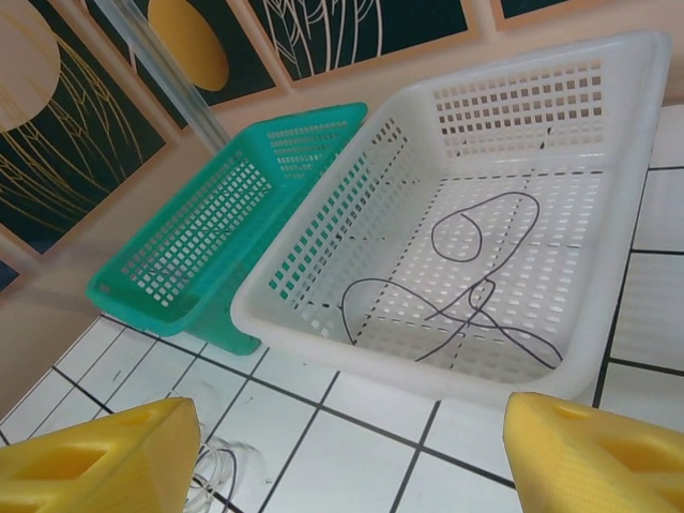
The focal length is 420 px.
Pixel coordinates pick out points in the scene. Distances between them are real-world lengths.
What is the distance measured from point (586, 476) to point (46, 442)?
0.285 ft

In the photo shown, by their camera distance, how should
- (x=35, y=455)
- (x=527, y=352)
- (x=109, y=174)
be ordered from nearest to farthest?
(x=35, y=455) → (x=527, y=352) → (x=109, y=174)

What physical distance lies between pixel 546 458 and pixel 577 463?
1.1 cm

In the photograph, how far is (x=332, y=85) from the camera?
0.667 metres

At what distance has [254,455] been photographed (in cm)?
36.1

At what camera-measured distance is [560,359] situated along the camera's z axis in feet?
0.959

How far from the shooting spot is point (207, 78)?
81.0 centimetres

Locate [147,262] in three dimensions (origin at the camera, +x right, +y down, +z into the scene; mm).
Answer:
(-262, 9, 567)

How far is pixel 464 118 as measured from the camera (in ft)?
1.549

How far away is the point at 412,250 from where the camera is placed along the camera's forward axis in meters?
0.444

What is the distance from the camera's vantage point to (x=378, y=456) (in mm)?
310

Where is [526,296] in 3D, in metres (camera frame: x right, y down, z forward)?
(0.149, 0.032, 0.341)

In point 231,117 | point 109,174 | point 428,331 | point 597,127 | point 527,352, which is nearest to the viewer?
point 527,352

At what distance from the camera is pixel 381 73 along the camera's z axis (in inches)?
23.89

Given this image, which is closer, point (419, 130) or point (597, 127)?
point (597, 127)

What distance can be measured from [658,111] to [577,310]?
143 millimetres

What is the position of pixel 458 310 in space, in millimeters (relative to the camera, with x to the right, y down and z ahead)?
(100, 46, 362)

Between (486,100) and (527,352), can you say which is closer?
(527,352)

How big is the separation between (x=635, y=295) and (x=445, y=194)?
0.225m

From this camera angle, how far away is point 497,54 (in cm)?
50.4

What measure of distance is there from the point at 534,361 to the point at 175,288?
47.1 cm

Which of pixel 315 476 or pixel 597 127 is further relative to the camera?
pixel 597 127

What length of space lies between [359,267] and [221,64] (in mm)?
537
